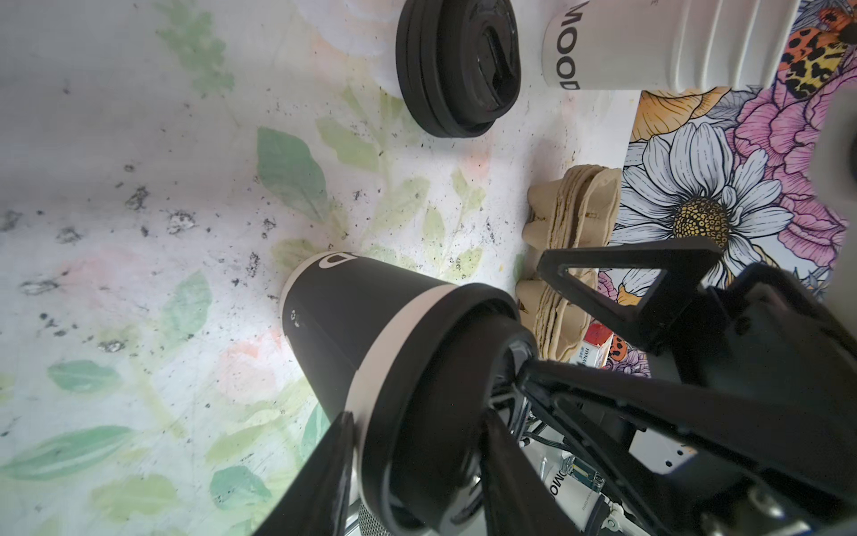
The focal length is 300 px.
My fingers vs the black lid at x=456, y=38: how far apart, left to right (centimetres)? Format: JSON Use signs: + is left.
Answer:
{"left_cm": -2.1}
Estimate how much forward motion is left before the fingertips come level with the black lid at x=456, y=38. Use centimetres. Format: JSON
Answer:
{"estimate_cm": 13.8}
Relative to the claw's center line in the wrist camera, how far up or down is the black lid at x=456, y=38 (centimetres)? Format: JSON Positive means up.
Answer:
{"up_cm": 11.5}
